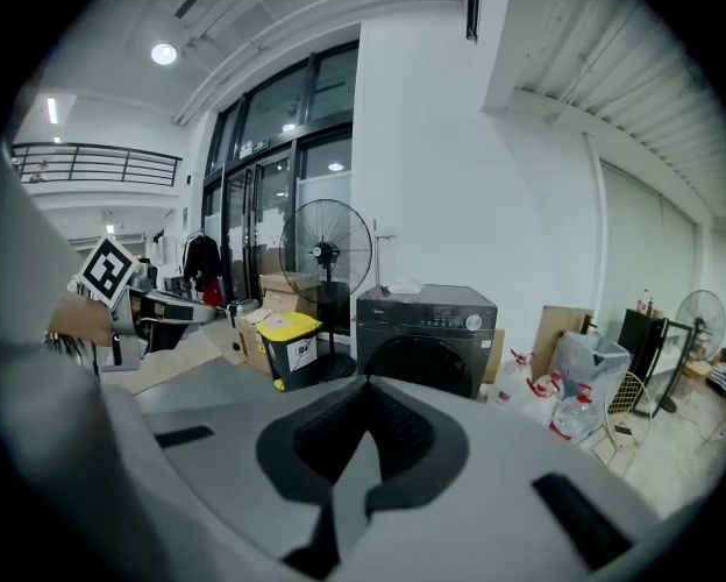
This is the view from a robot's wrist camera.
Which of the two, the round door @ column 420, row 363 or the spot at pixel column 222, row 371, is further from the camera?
The spot at pixel column 222, row 371 is further away.
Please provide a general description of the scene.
The photo shows a spacious indoor area with white walls, dark-framed glass doors and a railed upper level on the left. A dark front-loading washing machine stands near the centre, with a large fan, cardboard boxes and a yellow-lidded bin to its left, and plastic bottles and assorted items to its right. Grey gripper parts fill the foreground, and a black-and-white square marker is visible on the left.
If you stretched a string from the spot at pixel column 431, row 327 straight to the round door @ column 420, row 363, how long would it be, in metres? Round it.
It's about 0.2 m.
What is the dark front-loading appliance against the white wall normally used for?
Washing clothes.
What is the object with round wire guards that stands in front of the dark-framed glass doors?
It is a large black pedestal fan.
